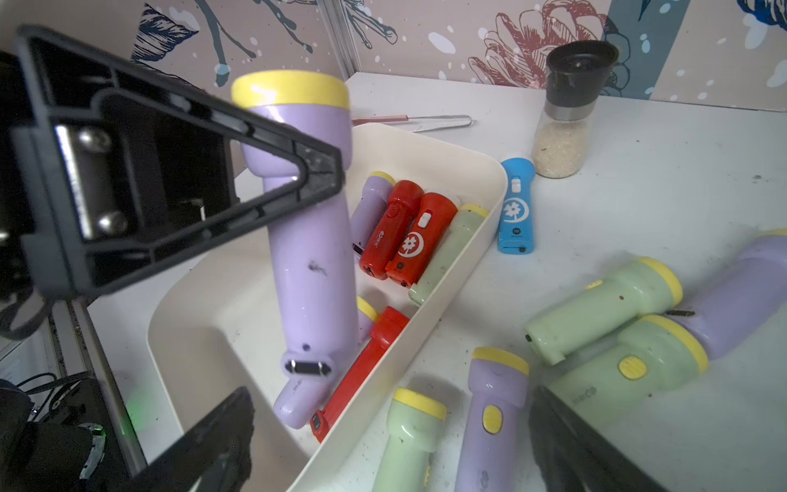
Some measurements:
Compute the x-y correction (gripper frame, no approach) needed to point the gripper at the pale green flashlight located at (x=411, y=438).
right by 1.4 cm / down by 12.7 cm
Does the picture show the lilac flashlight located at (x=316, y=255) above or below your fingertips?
above
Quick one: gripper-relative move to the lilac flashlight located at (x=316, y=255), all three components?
left by 2.9 cm / up by 3.8 cm / forward by 2.7 cm
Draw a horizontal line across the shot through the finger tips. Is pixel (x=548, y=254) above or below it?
above
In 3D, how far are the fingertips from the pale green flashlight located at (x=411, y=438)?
about 14.2 cm
